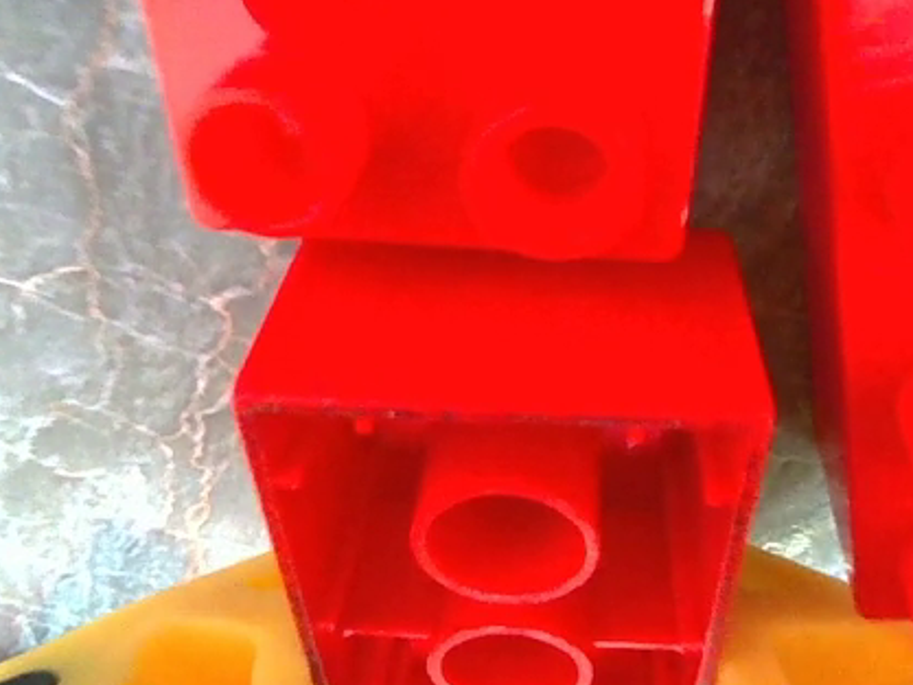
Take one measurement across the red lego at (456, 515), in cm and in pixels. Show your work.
True span: about 3.1 cm
Endpoints: (271, 521), (748, 508)
Span in pixels = sqrt((748 - 271)^2 + (521 - 508)^2) = 477 px
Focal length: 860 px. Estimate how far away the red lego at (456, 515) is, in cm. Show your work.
Distance from the camera = focal length * true span / span in pixels = 860 * 3.1 / 477 = 5.6 cm
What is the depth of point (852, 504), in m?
0.06
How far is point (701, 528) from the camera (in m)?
0.06
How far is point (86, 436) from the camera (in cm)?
9.7
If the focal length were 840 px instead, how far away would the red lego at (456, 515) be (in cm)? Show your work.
Distance from the camera = focal length * true span / span in pixels = 840 * 3.1 / 477 = 5.5 cm
